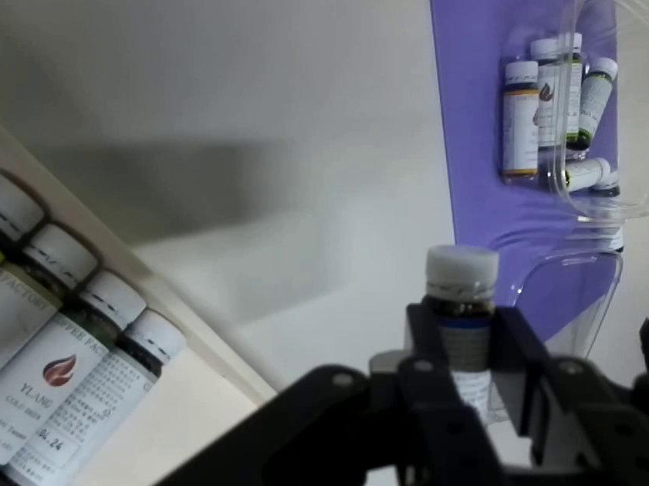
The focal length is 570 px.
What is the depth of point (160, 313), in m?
0.23
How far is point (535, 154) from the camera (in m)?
0.40
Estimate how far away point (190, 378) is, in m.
0.26
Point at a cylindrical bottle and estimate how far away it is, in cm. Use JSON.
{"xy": [40, 376], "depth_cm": 19.6}
